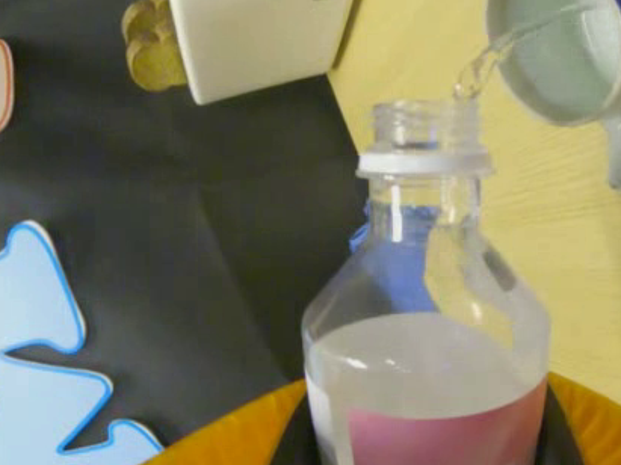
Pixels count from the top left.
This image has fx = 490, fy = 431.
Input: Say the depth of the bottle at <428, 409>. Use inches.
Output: around 4 inches
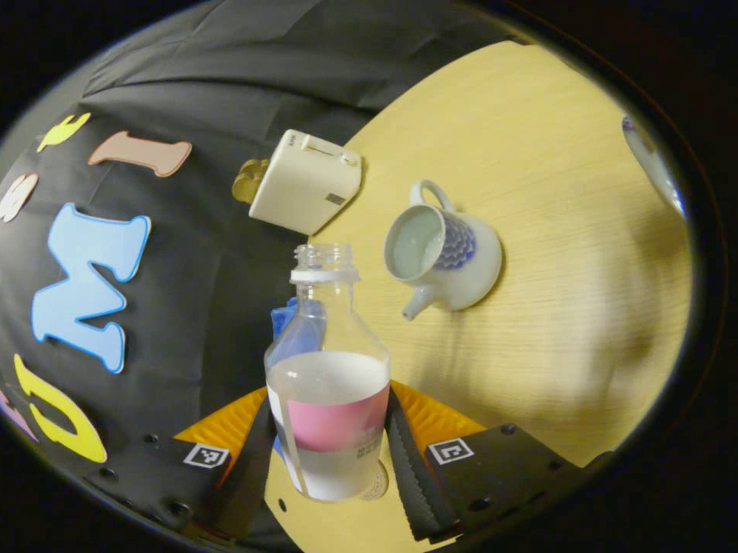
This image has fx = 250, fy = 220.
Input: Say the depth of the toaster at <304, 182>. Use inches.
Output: around 15 inches
